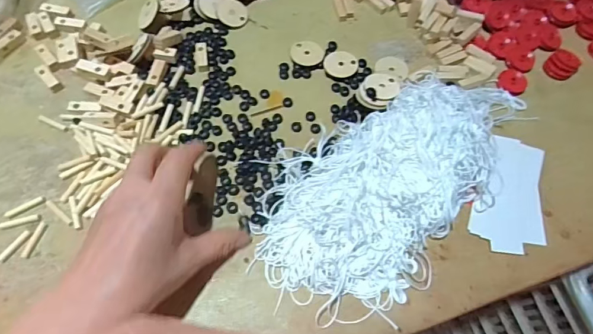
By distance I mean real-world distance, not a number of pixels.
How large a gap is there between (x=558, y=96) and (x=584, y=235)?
148 mm

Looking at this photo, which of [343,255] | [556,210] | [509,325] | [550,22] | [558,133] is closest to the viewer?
[343,255]

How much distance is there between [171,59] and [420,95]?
0.244 meters

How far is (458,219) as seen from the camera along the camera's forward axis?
1.157 ft

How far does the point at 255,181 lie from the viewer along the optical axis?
1.215ft

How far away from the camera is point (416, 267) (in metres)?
0.330

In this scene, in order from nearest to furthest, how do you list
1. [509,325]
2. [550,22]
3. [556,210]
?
1. [556,210]
2. [550,22]
3. [509,325]

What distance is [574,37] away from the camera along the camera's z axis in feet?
1.440

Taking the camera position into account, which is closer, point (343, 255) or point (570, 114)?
point (343, 255)

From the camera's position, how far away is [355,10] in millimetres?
463

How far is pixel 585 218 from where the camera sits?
353mm

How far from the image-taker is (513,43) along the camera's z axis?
16.96 inches

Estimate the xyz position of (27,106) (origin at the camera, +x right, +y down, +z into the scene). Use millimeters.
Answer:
(-257, -58, 400)

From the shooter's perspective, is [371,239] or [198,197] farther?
[198,197]

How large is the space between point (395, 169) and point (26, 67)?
375 millimetres

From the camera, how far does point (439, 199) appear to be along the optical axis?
1.092 feet

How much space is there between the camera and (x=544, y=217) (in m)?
0.355

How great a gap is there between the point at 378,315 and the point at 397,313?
1.5cm

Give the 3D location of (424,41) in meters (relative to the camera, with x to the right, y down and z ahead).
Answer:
(0.137, -0.134, 0.443)

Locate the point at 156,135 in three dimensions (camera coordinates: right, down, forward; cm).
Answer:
(-12.8, -2.9, 38.2)

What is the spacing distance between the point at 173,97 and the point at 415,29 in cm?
26.5

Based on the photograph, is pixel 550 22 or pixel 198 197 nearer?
pixel 198 197

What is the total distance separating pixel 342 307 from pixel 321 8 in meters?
0.320
